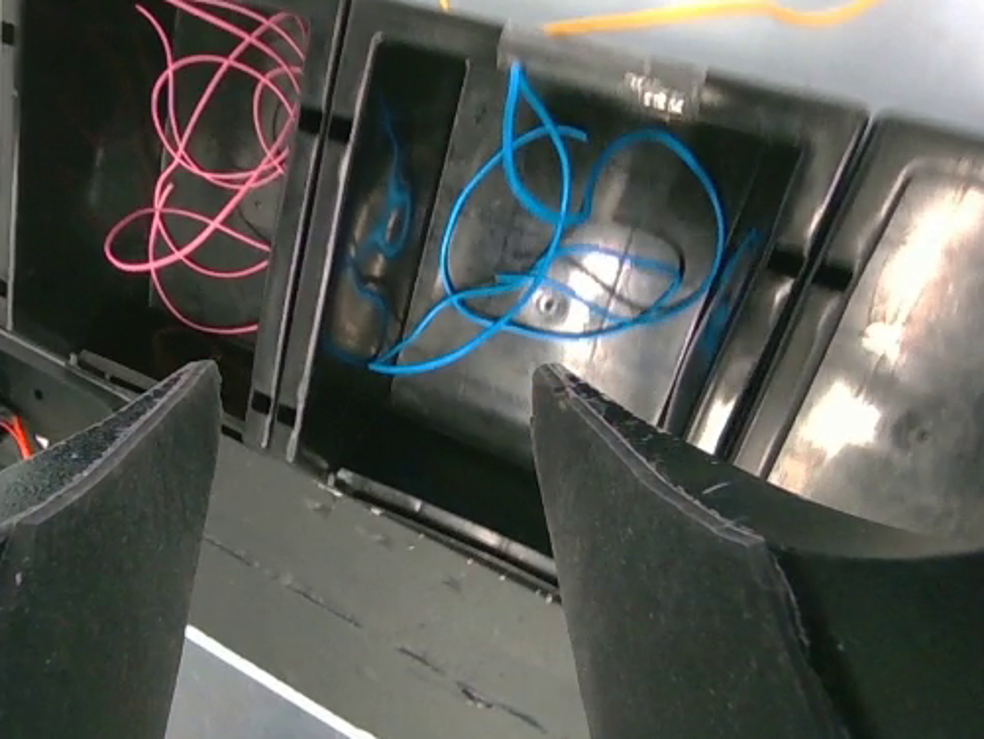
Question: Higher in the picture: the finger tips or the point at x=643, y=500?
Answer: the finger tips

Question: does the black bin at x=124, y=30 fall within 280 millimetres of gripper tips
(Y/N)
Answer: Y

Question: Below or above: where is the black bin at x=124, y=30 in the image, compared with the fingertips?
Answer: above

